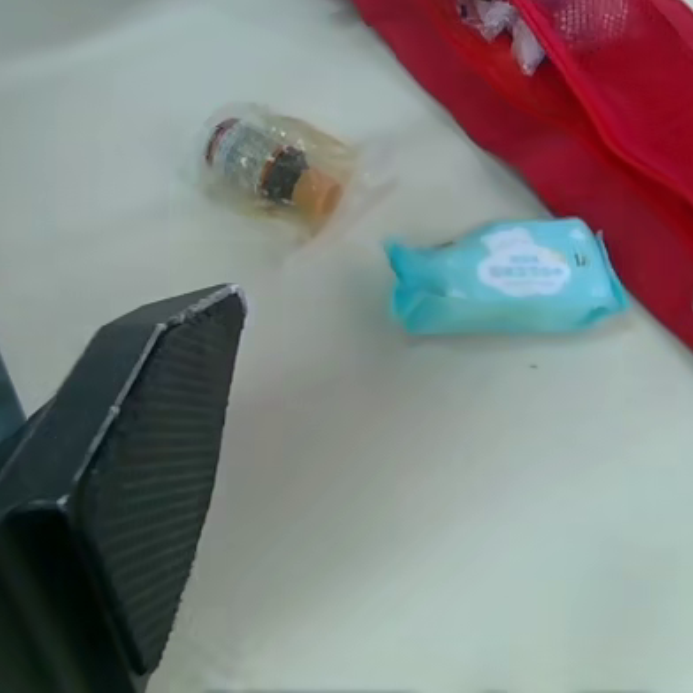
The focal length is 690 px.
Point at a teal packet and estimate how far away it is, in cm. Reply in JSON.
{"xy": [515, 276], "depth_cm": 27.6}
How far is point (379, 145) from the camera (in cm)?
34.2
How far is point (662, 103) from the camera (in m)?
0.36
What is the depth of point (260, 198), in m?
0.31
